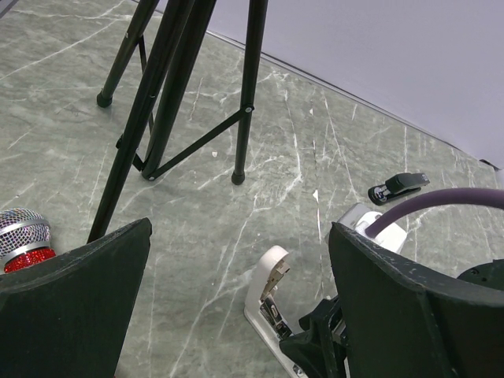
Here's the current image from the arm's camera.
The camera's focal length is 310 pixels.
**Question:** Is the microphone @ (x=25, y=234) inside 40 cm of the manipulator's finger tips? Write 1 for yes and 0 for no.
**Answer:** 1

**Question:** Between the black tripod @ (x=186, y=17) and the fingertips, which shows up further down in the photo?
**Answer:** the fingertips

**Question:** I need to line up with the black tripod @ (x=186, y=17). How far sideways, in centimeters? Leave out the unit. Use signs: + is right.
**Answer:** -3.5

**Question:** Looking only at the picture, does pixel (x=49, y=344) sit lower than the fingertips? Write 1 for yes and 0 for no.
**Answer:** 1

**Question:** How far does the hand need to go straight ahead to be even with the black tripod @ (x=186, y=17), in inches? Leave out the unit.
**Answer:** 4.6

